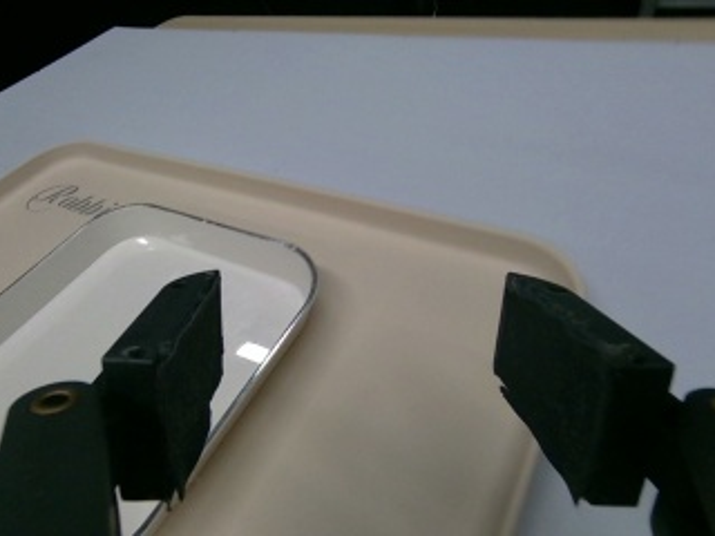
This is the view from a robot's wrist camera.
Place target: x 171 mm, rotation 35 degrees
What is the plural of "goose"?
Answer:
Geese
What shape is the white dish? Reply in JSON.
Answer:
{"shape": "rounded rectangle"}
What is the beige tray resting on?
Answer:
A flat, pale surface
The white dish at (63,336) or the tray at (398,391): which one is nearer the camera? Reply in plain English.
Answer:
The tray is nearer the lens.
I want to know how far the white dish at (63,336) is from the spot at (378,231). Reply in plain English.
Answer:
Approximately 165 mm.
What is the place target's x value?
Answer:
171 mm
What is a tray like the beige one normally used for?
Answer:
It is used for carrying or holding items such as food and dishes.
